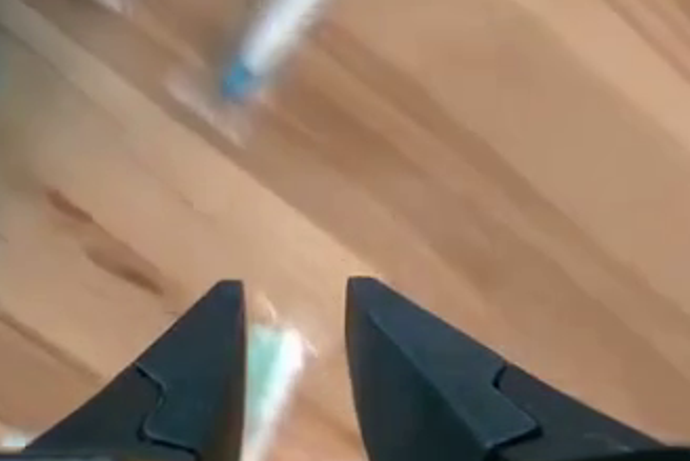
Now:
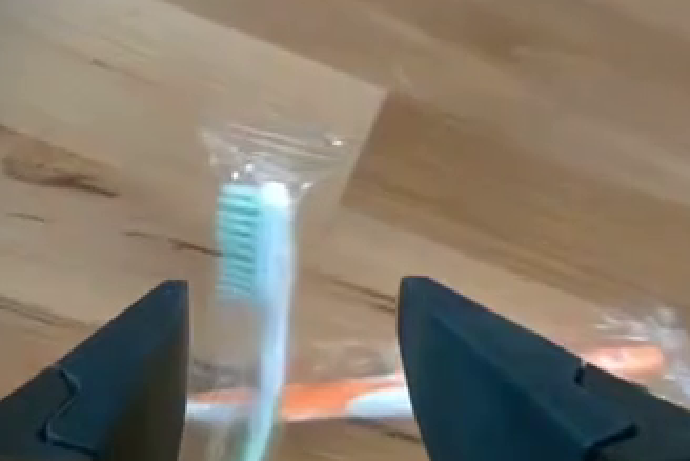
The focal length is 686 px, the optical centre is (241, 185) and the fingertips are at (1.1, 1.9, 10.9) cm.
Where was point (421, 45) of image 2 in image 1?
[426, 259]
